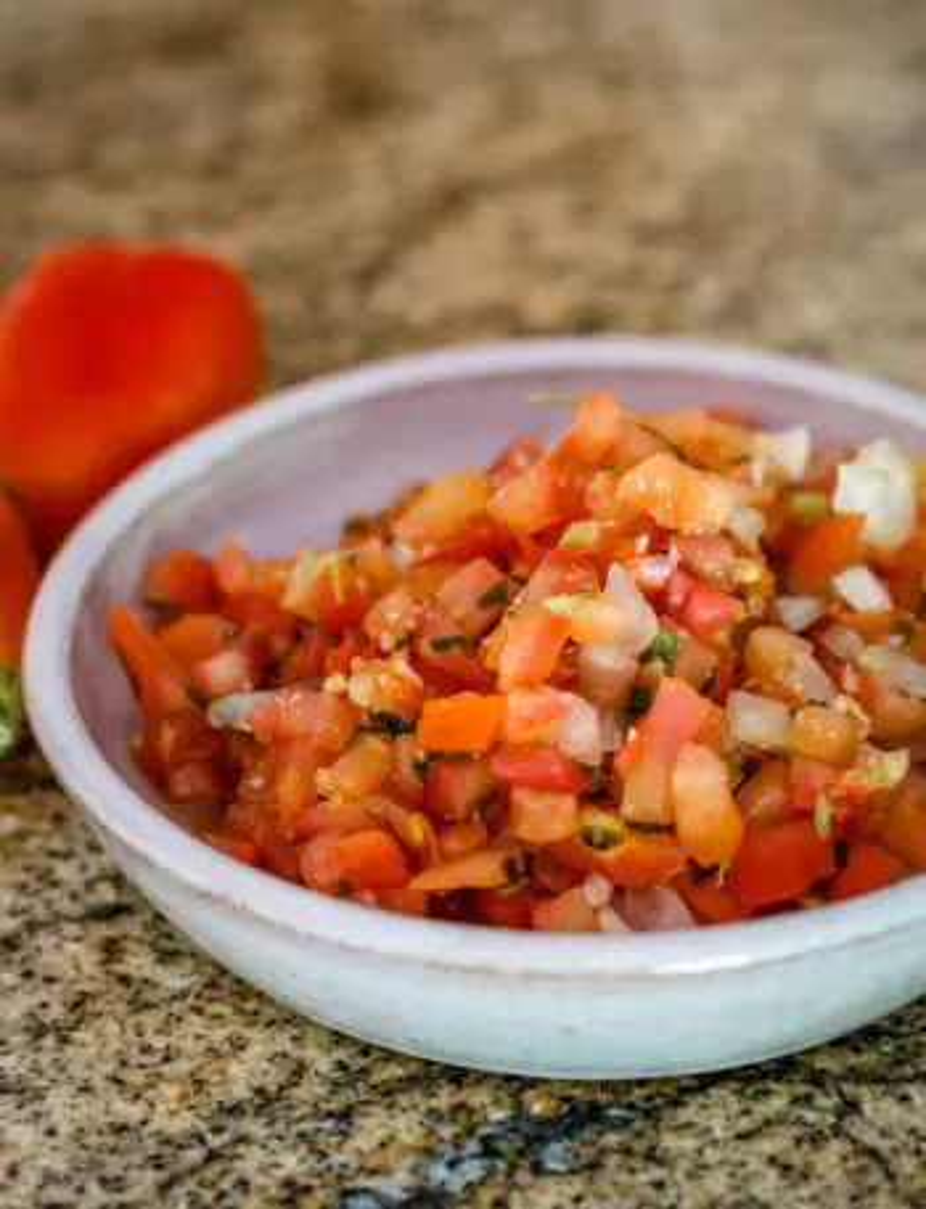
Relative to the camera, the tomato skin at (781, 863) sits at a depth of 0.389 metres.
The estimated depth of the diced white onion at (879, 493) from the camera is 0.434 metres.
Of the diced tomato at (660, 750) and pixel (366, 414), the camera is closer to the diced tomato at (660, 750).
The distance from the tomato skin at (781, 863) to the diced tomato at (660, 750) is 0.021 metres.
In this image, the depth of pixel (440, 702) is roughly 0.397 metres.
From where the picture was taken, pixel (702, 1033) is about 0.375 metres away.
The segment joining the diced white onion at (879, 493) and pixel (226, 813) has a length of 0.103 metres.
